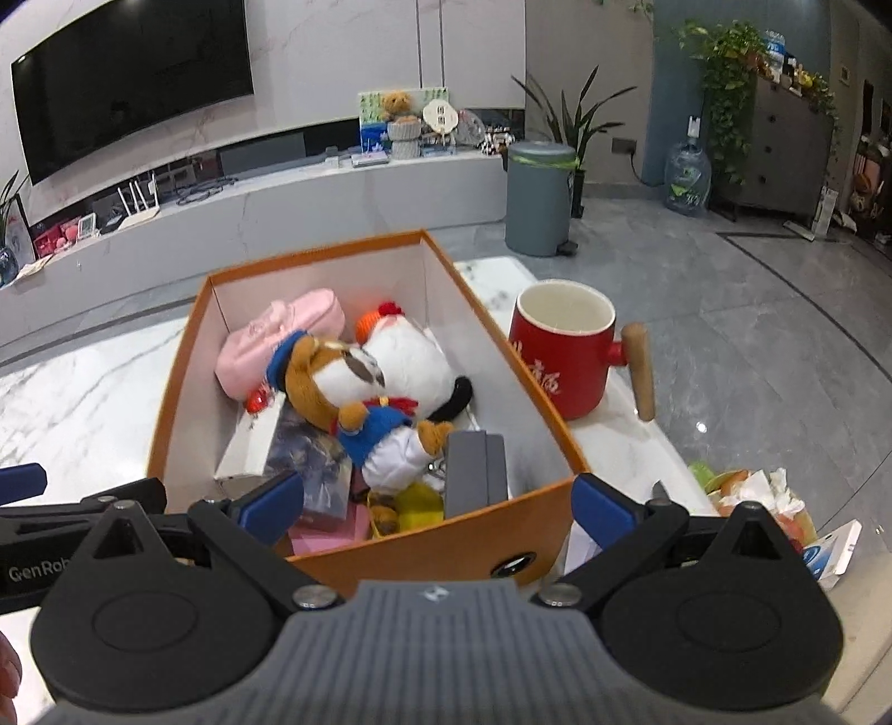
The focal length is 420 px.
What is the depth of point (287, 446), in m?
0.26
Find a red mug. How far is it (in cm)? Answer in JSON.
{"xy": [569, 358], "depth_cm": 30.4}
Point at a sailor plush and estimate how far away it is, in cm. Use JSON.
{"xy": [362, 395], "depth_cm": 25.0}
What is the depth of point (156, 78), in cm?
106.5
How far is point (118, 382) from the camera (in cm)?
41.6
